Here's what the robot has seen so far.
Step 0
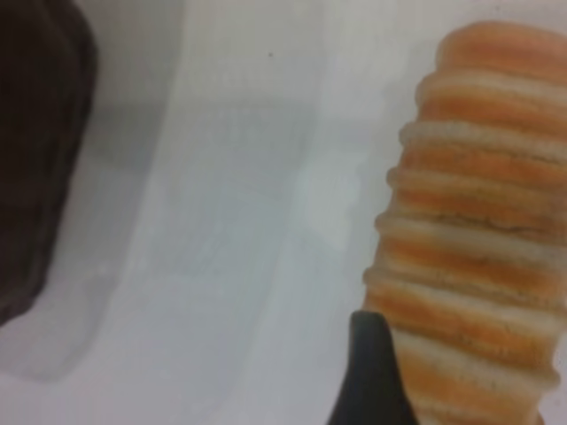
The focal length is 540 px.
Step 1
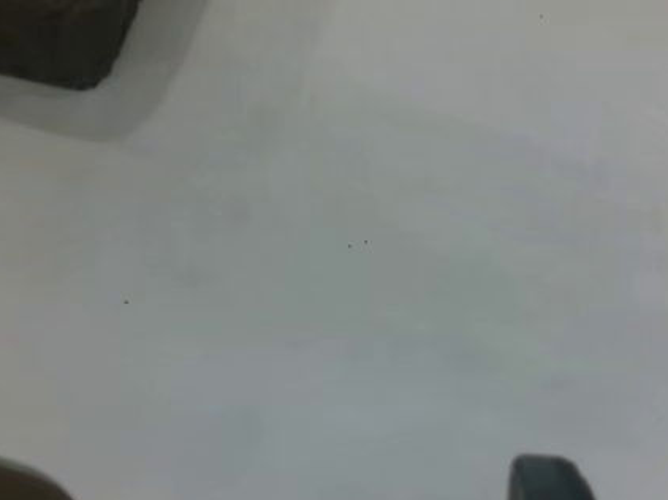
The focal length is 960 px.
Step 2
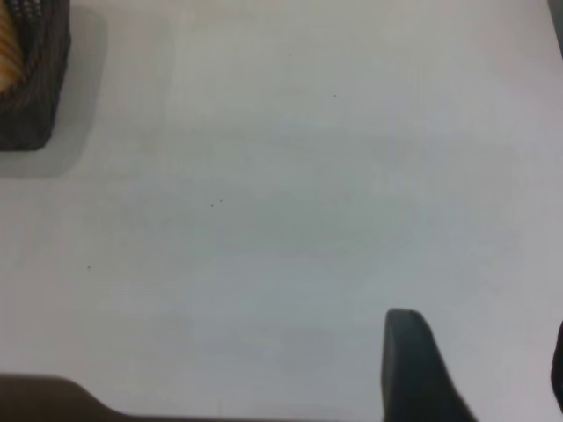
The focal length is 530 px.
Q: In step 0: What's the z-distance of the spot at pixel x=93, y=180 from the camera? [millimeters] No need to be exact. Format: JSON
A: {"answer_mm": 248}
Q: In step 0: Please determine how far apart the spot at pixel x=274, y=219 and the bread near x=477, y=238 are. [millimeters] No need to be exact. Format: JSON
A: {"answer_mm": 89}
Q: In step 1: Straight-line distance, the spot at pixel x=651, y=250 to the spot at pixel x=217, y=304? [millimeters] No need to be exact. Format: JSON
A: {"answer_mm": 217}
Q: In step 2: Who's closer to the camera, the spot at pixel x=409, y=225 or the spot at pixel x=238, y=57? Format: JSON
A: {"answer": "spot at pixel x=409, y=225"}
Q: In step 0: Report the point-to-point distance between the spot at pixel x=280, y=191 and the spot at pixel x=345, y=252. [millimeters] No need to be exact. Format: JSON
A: {"answer_mm": 37}
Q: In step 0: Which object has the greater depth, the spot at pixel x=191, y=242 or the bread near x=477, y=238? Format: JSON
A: {"answer": "spot at pixel x=191, y=242"}
